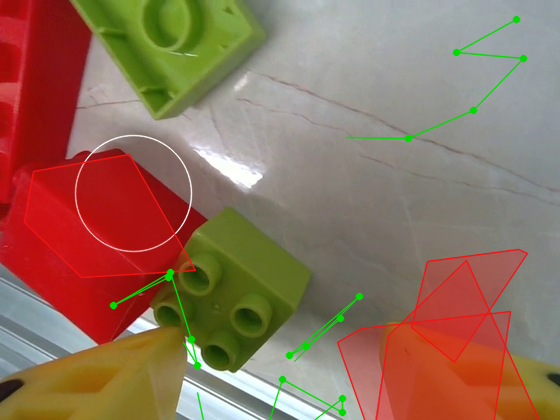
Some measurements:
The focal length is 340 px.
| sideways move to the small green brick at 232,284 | left 1.2cm |
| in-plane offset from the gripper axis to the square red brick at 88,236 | left 4.5cm, then up 3.2cm |
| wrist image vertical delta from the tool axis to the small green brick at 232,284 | up 1.8cm |
